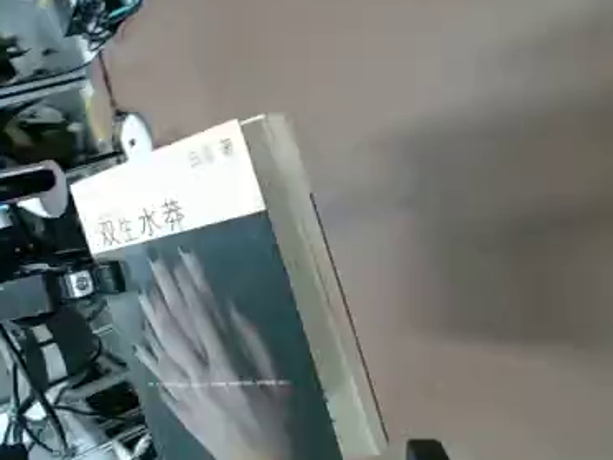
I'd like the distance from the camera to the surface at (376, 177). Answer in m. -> 0.772 m
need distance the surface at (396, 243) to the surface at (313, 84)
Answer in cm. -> 22.7 cm
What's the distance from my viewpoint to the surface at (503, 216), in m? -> 0.632 m
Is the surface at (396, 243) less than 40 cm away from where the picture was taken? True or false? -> false
